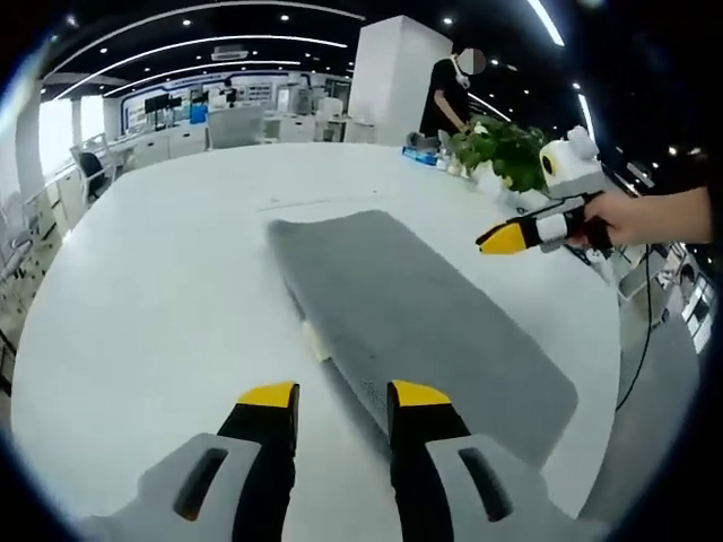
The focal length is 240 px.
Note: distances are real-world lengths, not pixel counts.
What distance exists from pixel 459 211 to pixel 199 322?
503 millimetres

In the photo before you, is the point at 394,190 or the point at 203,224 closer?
the point at 203,224

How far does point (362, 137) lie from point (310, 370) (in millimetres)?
3546

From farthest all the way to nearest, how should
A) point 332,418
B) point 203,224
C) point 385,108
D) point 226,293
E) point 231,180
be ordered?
point 385,108, point 231,180, point 203,224, point 226,293, point 332,418

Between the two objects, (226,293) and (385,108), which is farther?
(385,108)

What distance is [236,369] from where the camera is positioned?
0.496ft

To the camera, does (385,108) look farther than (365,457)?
Yes

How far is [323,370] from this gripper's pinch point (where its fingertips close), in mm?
49

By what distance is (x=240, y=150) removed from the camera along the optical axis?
67.5cm

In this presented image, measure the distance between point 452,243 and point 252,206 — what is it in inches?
12.68

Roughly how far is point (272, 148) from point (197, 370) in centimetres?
78.8

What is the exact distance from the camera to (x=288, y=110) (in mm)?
2668

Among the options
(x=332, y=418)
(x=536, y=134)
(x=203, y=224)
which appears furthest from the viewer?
(x=536, y=134)

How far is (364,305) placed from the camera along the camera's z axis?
0.669 ft

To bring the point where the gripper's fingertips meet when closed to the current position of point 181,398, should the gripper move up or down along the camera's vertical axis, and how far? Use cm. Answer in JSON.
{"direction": "down", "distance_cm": 3.7}

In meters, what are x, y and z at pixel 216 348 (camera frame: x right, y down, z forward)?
(-0.108, 0.057, 0.160)

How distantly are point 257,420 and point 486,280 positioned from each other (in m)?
0.31

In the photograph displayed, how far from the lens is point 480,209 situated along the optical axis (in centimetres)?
52.6

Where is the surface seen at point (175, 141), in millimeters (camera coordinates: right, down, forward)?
(-1721, -1292, 1559)

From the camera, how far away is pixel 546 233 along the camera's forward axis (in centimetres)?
17.4

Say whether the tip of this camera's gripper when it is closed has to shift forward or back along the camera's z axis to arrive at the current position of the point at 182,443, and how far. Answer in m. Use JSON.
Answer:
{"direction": "back", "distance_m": 0.028}

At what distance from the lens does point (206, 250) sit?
0.819ft

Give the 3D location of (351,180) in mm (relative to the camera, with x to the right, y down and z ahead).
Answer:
(-4, -214, 511)

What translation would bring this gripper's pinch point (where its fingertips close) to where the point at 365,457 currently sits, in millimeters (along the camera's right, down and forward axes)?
(10, 64, -6)

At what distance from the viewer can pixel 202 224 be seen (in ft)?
0.96

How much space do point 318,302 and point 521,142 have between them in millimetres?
767

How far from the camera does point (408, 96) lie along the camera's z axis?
8.145ft
